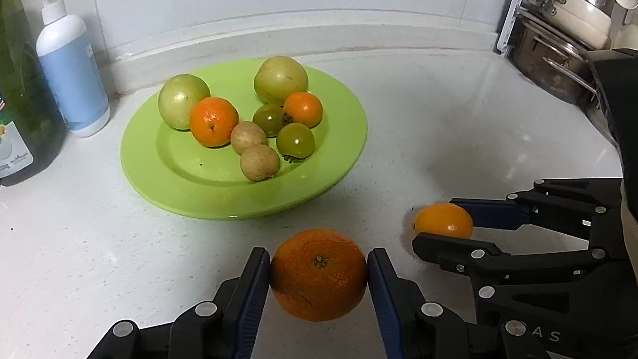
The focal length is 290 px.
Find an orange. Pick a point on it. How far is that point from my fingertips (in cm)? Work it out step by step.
Where the fingertips would meet: pixel (317, 256), depth ~ 13.1 cm
Orange: pixel (319, 274), depth ~ 10.6 cm
Ahead = object depth - fingertip depth = 10.6 - 13.1 = -2.5 cm
Right of the fingertips ~ 0.0 cm
Down from the fingertips ~ 0.0 cm
Total distance = sqrt(ahead**2 + right**2 + down**2) = sqrt((-2.5)**2 + 0.0**2 + 0.0**2) = 2.5 cm
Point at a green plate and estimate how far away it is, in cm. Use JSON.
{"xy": [161, 172], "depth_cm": 20.0}
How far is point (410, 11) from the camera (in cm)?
40.5
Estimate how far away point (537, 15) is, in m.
0.39
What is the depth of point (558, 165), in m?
0.27
